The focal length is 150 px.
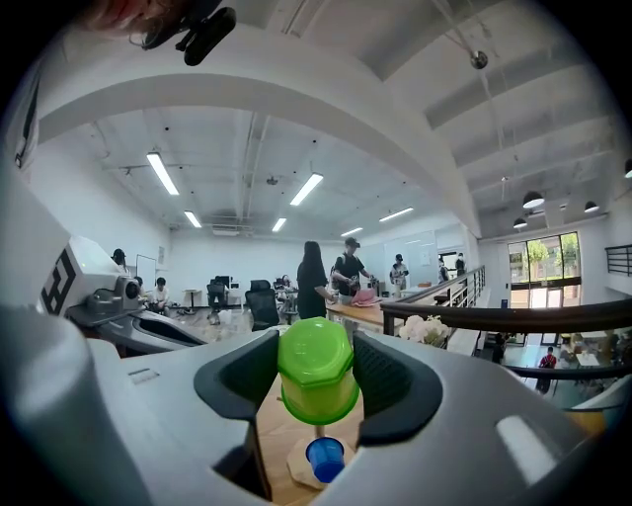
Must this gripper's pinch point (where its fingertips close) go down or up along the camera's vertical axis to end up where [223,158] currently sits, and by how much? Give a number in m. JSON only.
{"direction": "up", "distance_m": 1.993}

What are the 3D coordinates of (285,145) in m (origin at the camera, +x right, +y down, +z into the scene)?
(-0.589, -2.133, 2.443)

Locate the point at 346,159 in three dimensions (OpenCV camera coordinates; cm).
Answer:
(67.1, -221.4, 300.7)

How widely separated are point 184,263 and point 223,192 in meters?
3.070

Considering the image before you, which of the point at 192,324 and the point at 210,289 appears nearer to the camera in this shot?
the point at 192,324

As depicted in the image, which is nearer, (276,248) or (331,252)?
(276,248)

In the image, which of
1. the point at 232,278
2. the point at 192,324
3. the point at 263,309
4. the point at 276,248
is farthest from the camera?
the point at 276,248

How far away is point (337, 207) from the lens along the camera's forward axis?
531.9 cm

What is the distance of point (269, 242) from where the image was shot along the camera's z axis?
548.6cm

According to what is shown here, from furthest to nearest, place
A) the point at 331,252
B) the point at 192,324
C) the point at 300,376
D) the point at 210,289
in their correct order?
the point at 331,252 → the point at 210,289 → the point at 192,324 → the point at 300,376

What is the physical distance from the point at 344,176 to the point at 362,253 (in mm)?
3676

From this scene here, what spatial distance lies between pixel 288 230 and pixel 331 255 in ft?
6.618

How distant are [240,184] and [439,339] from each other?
13.266 feet

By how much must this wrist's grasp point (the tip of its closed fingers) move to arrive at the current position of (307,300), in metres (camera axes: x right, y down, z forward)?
(-0.095, 0.449, 1.549)

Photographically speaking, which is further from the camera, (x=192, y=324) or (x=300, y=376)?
(x=192, y=324)

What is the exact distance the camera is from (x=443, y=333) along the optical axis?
34.3 centimetres

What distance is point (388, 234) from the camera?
218.28 inches

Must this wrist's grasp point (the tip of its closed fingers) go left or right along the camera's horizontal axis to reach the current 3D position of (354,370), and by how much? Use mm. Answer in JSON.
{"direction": "right", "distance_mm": 32}

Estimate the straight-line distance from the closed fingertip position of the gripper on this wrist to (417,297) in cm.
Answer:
113.0

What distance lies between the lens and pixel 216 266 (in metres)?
4.709

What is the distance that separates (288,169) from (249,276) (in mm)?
3755

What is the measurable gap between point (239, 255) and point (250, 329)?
2952mm

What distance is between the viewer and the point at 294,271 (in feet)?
18.403

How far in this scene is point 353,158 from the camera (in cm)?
297.0

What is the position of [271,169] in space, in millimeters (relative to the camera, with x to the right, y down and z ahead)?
(-1045, -2007, 3057)

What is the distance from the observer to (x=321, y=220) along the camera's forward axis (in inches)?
249.55

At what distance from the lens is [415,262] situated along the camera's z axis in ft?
14.902
